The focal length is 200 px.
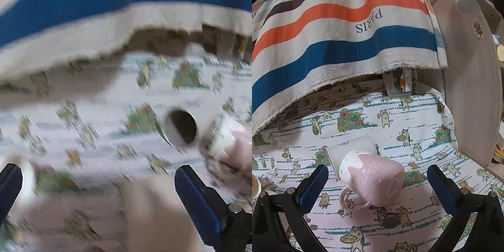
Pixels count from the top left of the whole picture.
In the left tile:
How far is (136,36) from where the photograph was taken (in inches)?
17.97

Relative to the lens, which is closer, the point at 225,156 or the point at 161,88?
the point at 225,156

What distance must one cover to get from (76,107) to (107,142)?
90mm

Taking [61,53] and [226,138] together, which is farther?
[226,138]

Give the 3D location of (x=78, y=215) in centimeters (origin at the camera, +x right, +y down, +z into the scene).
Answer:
(-5.7, 11.7, 22.7)

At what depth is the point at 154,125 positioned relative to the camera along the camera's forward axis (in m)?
0.42

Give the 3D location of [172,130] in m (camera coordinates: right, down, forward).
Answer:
(0.096, 0.011, 0.394)

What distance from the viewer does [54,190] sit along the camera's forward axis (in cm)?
25.7

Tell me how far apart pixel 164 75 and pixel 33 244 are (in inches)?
14.39

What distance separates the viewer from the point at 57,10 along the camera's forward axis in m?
0.19

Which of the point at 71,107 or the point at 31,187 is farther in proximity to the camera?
the point at 71,107

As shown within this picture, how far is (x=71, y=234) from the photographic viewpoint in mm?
202

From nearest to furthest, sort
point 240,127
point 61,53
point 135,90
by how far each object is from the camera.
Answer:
1. point 61,53
2. point 240,127
3. point 135,90

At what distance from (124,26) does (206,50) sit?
33.3 cm

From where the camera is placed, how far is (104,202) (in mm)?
251

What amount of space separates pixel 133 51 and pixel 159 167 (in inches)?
9.09

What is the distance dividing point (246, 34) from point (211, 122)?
21.5cm

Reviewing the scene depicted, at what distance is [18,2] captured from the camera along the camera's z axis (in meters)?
0.18

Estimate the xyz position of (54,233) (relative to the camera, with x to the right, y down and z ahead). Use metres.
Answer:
(-0.080, 0.133, 0.198)

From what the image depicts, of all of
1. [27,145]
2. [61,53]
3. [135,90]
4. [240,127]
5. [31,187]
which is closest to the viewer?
[61,53]

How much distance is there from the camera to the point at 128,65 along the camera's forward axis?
352 mm

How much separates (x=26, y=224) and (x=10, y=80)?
245 millimetres

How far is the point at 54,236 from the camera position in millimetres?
195
